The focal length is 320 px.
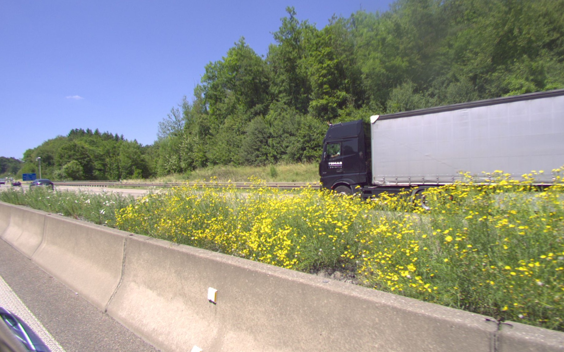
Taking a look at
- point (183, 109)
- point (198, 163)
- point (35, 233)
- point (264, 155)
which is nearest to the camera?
point (35, 233)

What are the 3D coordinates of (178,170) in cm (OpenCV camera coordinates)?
(-1602, -84, 4889)

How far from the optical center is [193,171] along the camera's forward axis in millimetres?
49453

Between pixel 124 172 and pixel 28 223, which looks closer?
pixel 28 223

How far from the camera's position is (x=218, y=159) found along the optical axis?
44.9 m

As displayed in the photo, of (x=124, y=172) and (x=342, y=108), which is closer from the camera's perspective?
(x=342, y=108)

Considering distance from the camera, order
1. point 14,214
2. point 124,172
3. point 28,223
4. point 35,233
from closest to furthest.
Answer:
point 35,233 < point 28,223 < point 14,214 < point 124,172

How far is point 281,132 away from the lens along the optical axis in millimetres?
36918

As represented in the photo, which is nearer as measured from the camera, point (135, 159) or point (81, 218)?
point (81, 218)

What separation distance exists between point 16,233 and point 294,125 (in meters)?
30.8

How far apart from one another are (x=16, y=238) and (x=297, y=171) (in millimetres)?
25865

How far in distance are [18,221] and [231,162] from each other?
35.3 meters

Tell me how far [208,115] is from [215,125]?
9.19 m

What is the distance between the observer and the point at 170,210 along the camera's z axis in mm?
14721

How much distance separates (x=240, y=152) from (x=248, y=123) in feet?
14.1

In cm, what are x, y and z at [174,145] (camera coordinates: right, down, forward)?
(-1806, -506, 5310)

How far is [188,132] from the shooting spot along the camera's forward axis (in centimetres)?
5946

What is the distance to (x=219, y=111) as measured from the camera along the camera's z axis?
5581cm

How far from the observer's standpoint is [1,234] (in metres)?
7.83

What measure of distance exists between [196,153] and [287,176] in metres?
19.8

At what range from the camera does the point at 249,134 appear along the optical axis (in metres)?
38.8

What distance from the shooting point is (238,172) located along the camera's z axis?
3728 centimetres

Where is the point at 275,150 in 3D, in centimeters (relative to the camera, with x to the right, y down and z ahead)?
(-75, -292, 3709)
